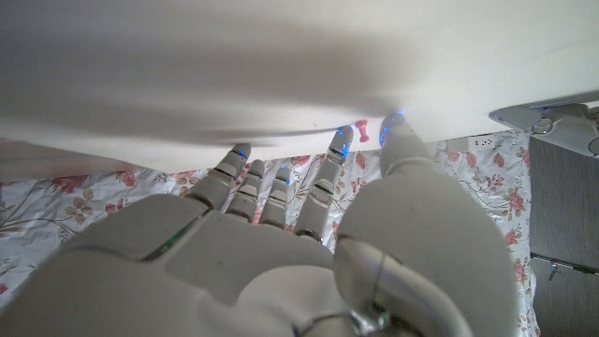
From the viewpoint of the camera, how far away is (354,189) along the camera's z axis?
0.604 m

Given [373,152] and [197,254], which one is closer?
[197,254]

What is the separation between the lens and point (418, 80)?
8.6cm

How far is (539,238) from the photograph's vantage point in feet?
4.840

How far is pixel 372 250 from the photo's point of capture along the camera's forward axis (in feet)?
0.161

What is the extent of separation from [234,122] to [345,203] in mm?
516

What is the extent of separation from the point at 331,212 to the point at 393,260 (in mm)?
540

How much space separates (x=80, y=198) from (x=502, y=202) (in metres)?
1.237

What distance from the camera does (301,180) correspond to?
57.2 cm

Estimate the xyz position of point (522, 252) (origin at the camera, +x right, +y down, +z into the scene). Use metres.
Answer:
(0.816, 0.262, 0.779)

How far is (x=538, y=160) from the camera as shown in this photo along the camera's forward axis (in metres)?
1.454

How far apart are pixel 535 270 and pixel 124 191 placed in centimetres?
234.4

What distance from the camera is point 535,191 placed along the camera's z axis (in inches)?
57.63

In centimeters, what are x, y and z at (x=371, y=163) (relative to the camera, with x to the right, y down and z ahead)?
(20.4, -3.5, 62.8)

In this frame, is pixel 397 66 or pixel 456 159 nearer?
pixel 397 66

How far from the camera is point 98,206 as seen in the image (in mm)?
439

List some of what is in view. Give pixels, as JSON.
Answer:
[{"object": "small pink pin", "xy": [363, 136]}]

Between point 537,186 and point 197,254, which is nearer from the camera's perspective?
point 197,254
